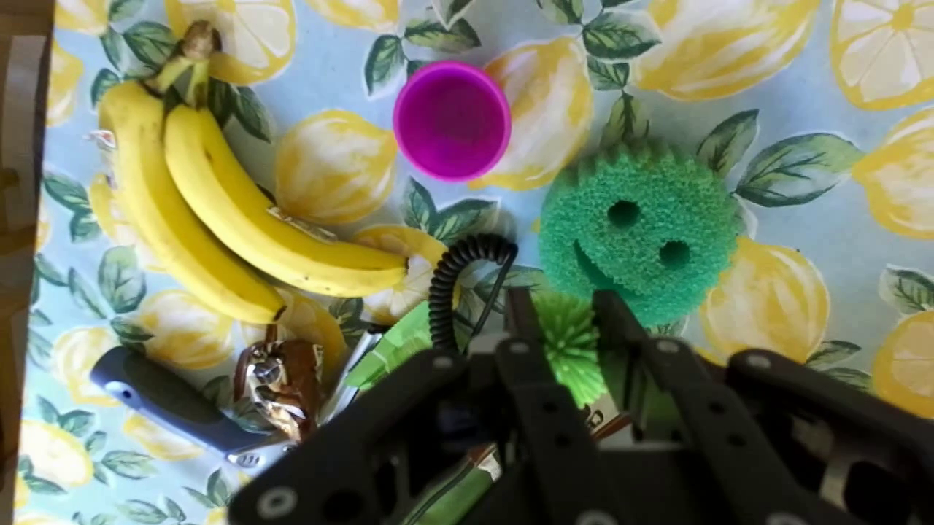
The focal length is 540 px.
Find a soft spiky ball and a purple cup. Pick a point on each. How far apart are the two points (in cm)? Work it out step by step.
Soft spiky ball: pixel (568, 343), depth ≈ 16.2 cm
Purple cup: pixel (452, 121), depth ≈ 29.0 cm
Difference in the image plane ≈ 10.9 cm
Depth difference = 29.0 - 16.2 = 12.8 cm
Straight-line distance = √(difference in the image plane² + depth difference²) = √(10.9² + 12.8²) = 16.8 cm
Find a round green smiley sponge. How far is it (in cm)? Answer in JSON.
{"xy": [642, 226], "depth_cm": 26.5}
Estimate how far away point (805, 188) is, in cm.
27.9
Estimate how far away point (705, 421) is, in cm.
9.4
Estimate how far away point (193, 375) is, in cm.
41.2
